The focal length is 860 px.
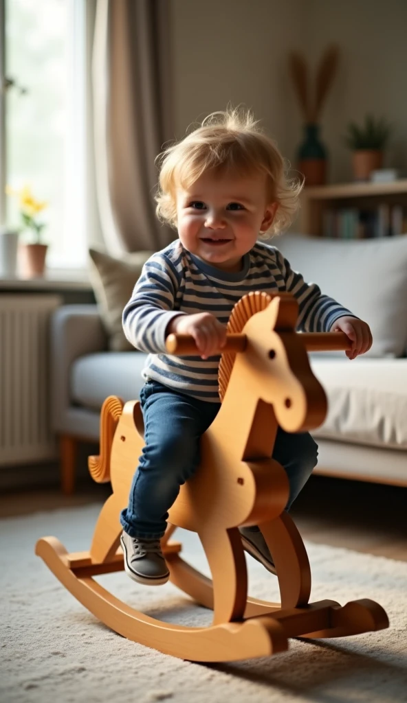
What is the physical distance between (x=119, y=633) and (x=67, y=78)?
2.49 metres

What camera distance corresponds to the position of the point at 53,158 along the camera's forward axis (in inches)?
135

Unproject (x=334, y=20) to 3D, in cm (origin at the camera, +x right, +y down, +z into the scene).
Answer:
(59, -149, 387)

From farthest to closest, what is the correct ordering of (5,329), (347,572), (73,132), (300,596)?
(73,132) > (5,329) > (347,572) > (300,596)

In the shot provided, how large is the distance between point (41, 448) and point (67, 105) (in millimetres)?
1386

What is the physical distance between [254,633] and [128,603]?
56 cm

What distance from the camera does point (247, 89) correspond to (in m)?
3.81

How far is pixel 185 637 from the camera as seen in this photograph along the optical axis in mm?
1394

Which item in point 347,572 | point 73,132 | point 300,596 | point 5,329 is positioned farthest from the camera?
point 73,132

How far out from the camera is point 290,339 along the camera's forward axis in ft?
4.13

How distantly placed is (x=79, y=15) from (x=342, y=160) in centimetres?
132

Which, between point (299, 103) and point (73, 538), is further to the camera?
point (299, 103)

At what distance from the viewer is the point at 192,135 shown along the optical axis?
155cm

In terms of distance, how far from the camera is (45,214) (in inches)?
135

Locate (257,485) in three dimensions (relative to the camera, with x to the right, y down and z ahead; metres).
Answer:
(0.08, 0.20, 1.29)

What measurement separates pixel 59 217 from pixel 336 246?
3.78 ft

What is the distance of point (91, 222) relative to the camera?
3.46m

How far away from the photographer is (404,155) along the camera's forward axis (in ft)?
11.9

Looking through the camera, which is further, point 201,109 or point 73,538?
point 201,109

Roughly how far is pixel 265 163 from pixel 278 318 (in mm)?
384

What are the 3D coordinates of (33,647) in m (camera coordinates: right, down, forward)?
(-0.29, 0.51, 1.48)

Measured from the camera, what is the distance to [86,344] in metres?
2.96

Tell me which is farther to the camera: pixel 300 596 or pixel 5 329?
pixel 5 329
